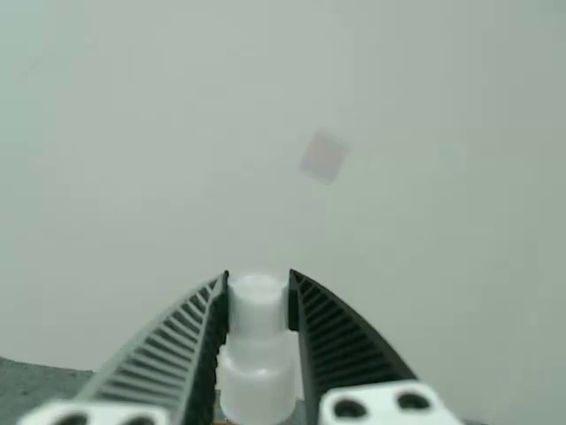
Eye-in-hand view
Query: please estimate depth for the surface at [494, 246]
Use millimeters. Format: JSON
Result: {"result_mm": 634}
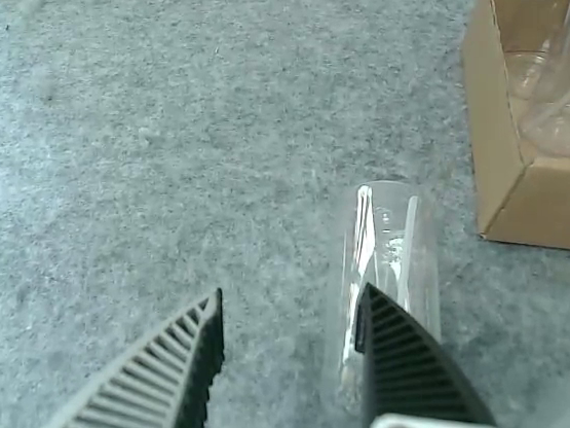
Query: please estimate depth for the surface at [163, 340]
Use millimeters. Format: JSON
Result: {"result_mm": 104}
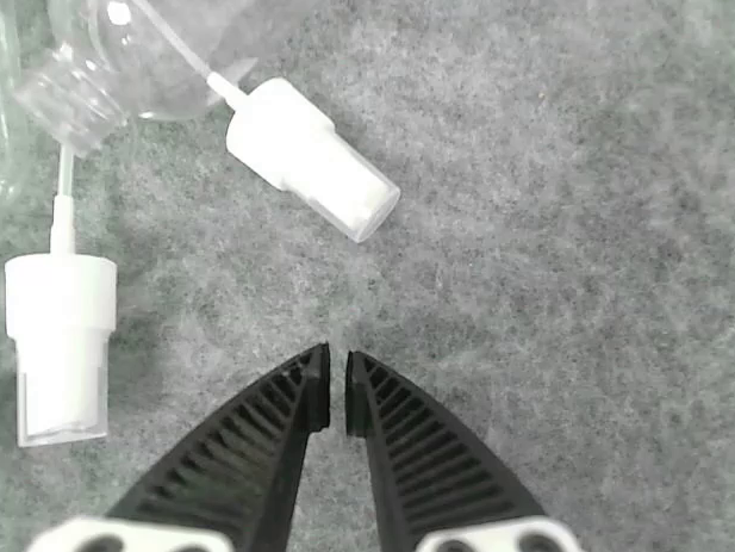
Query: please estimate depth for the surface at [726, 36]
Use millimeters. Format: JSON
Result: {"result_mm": 153}
